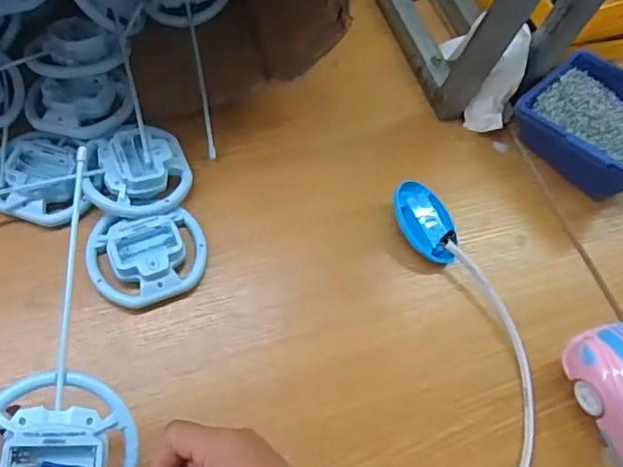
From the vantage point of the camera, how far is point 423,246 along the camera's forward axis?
1.766 feet

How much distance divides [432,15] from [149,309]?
46.3cm

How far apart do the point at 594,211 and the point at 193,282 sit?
15.88 inches

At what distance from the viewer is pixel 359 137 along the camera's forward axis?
1.981 feet

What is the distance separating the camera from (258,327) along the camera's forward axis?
50.7 centimetres

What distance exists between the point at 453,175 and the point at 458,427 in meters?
0.241

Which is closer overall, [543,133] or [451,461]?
[451,461]

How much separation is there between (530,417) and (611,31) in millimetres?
420

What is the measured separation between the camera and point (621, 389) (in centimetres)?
46.0

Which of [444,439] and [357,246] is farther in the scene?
[357,246]

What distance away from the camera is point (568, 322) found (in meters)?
0.534

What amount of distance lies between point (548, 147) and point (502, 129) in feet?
0.187

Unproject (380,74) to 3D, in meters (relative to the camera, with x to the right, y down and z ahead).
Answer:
(0.073, -0.176, 0.646)

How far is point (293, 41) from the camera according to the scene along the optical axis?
0.578 metres

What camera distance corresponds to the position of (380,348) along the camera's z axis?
0.511 m

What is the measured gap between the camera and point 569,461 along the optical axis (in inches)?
19.39

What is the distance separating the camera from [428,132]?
2.013ft

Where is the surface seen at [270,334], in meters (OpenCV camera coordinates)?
(-0.038, 0.087, 0.506)

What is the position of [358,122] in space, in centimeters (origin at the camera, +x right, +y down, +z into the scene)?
(4.7, -11.6, 61.3)

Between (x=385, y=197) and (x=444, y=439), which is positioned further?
(x=385, y=197)

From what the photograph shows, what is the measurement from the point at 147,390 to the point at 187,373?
36 mm
